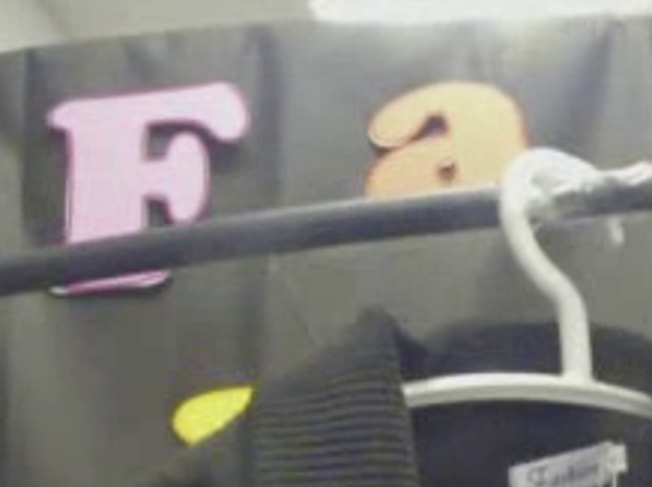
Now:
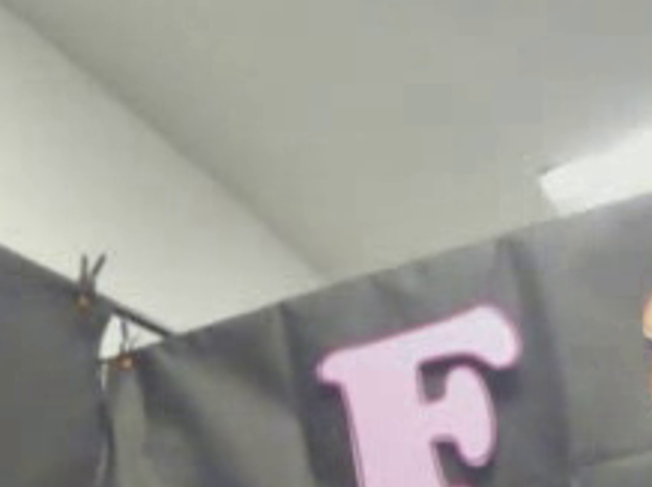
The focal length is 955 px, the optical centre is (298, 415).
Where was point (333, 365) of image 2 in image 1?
[64, 113]
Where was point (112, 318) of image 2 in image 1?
out of view
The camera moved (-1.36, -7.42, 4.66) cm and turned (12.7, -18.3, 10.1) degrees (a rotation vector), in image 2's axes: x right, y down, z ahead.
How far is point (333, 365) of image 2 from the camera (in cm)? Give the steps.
Match in image 1: (64, 113)
Lens distortion: too large to triangulate
Estimated depth ~ 136.6 cm
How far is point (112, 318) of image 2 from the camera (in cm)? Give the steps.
Match in image 1: out of view, so can't triangulate
Estimated depth ~ 163.1 cm
